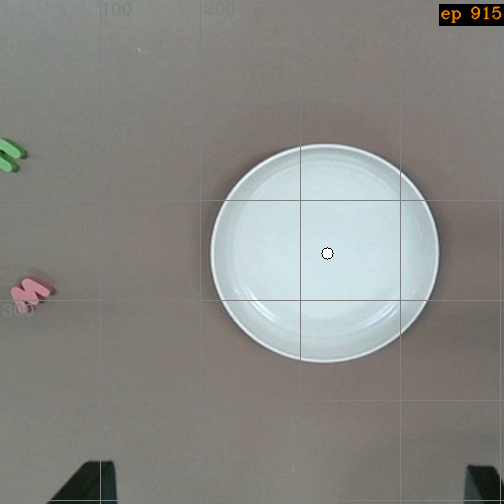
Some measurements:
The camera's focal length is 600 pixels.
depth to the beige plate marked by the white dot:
0.536 m
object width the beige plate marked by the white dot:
0.199 m
